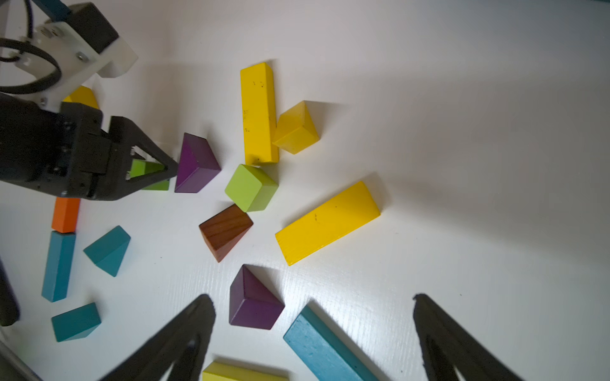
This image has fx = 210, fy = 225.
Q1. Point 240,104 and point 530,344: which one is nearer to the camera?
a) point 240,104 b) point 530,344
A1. b

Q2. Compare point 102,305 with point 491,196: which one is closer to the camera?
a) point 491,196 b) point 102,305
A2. a

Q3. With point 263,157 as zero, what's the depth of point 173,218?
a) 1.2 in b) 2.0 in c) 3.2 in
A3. b

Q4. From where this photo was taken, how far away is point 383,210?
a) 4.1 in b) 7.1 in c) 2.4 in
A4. b

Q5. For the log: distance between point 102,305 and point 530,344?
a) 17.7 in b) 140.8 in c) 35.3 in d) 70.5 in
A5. a

